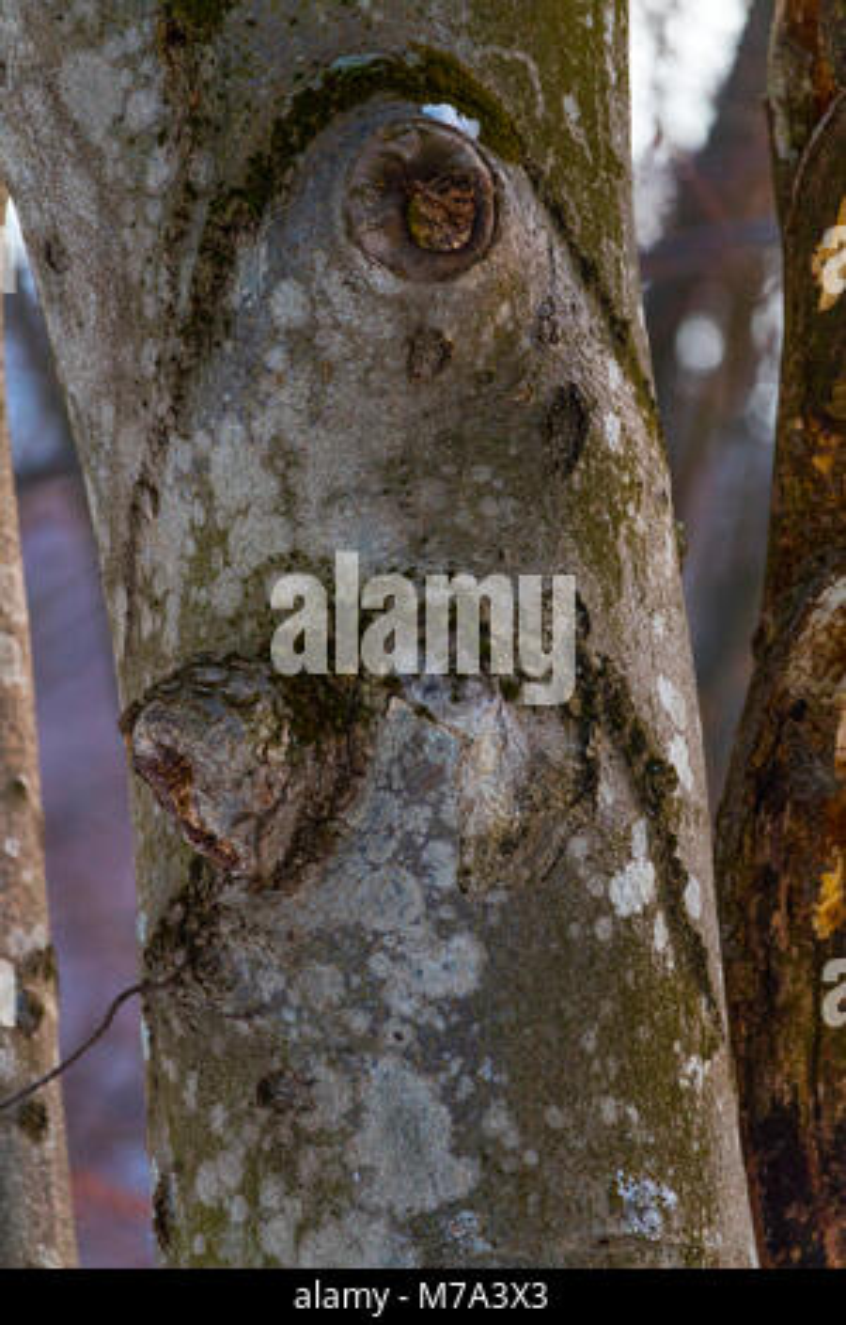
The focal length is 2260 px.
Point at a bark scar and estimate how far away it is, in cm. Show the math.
Position in the image: (252, 762)
Endpoints: (136, 703), (339, 813)
Span in pixels = √((339 − 136)² + (813 − 703)²) = 231 px
Actual span ≈ 11.9 cm
Distance from the camera = focal length × actual span / span in pixels = 2260 × 11.9 / 231 = 116.4 cm
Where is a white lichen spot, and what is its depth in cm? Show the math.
Position in the image: (407, 1143)
Endpoints: (384, 1058), (424, 1210)
Span in pixels = √((424 − 384)² + (1210 − 1058)²) = 157 px
Actual span ≈ 8.1 cm
Distance from the camera = focal length × actual span / span in pixels = 2260 × 8.1 / 157 = 116.6 cm
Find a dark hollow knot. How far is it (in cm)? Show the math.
Position in the image: (421, 201)
Endpoints: (390, 122), (452, 277)
Span in pixels = √((452 − 390)² + (277 − 122)²) = 167 px
Actual span ≈ 8.9 cm
Distance from the camera = focal length × actual span / span in pixels = 2260 × 8.9 / 167 = 120.4 cm
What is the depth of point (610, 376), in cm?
132.1
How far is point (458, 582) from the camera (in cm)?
122.5
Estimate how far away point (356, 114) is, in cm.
123.3
